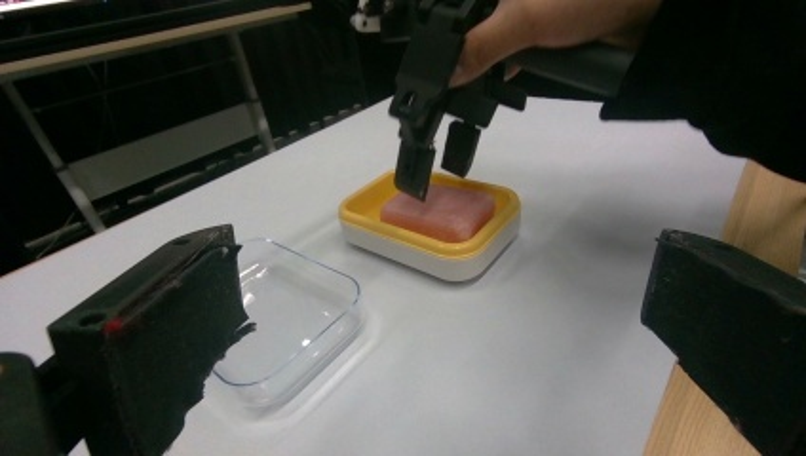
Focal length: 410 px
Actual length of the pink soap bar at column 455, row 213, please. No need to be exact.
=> Probably 0.08 meters.
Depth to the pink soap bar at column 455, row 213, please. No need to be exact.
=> Approximately 0.30 meters.
